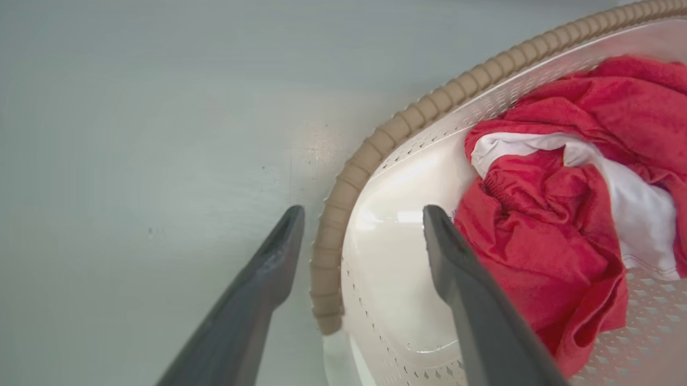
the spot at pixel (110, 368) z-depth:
22.8 centimeters
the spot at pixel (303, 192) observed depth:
26.0 centimeters
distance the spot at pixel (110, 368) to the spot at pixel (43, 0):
29.0 centimeters
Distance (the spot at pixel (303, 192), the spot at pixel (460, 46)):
21.7 centimeters
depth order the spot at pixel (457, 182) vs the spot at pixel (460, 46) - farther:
the spot at pixel (460, 46)
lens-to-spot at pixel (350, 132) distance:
26.9 centimeters
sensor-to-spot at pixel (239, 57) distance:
26.3 centimeters
